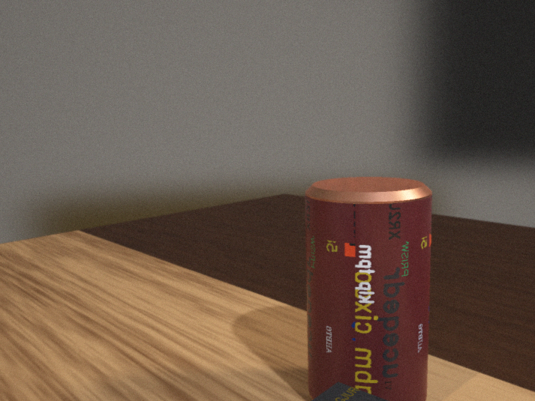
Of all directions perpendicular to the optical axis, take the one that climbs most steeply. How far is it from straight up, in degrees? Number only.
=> 10
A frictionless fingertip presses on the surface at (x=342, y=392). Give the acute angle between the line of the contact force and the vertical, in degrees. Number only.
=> 0
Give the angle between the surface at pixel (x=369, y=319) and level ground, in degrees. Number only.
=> 90
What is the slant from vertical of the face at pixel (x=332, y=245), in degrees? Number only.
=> 0
